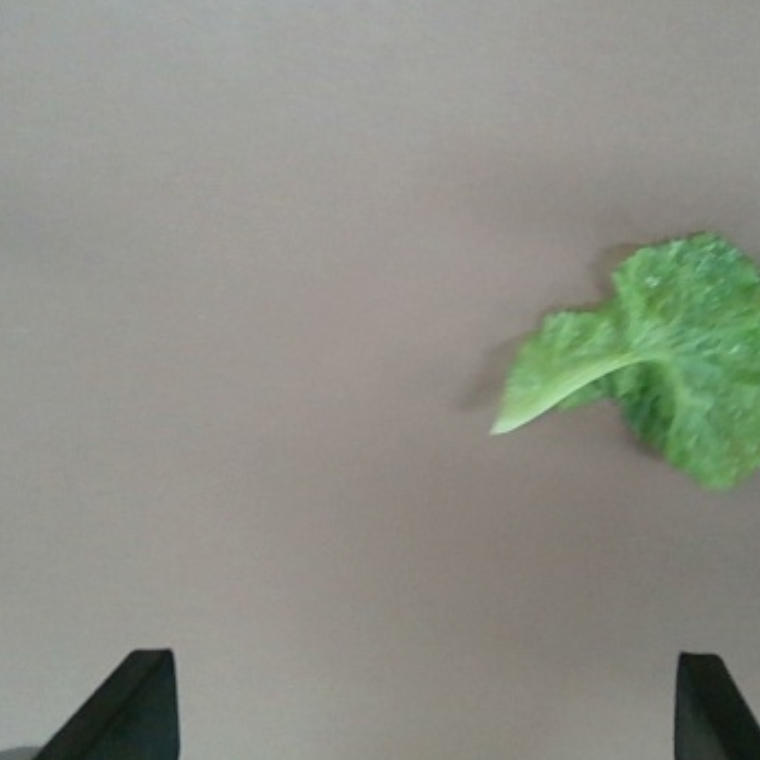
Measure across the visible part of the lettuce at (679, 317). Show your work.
True size ≈ 11.4 cm
Endpoints: (647, 442), (701, 233)
Size in the image = sqrt((701 - 647)^2 + (442 - 233)^2) = 216 px
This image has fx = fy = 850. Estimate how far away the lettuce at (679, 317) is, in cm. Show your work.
Distance = focal length * true size / size in the image = 850 * 11.4 / 216 = 44.9 cm
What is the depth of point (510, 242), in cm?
43.6
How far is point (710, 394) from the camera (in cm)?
44.3
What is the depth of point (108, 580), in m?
0.509
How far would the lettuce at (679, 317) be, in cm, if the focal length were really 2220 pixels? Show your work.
Distance = focal length * true size / size in the image = 2220 * 11.4 / 216 = 117.2 cm
